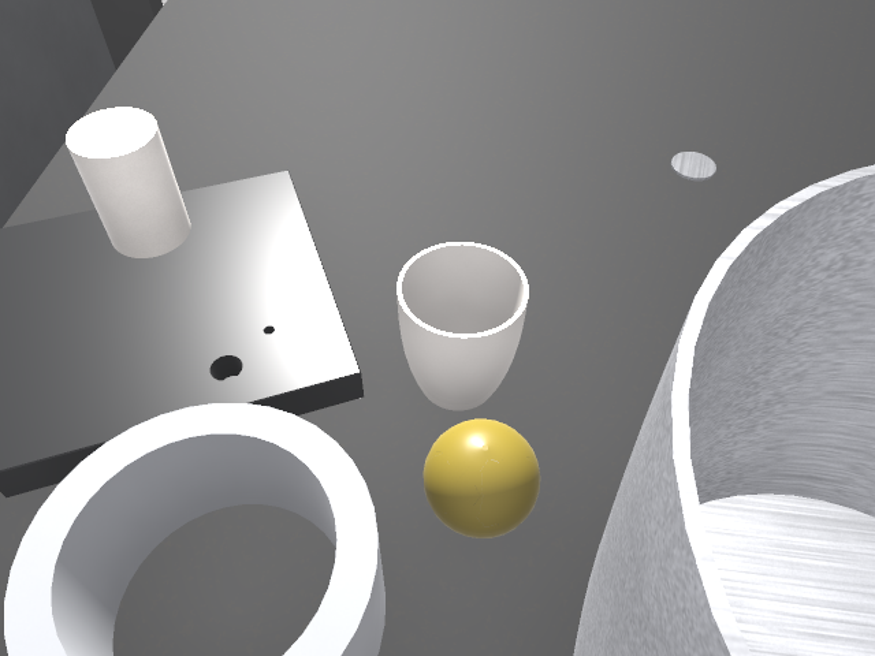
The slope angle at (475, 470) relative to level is 24°.
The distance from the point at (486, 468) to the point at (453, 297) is 3 inches.
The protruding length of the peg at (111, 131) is 2 inches.
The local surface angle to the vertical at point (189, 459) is 0°.
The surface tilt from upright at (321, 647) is 90°.
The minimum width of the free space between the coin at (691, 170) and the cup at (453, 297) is 6 inches.
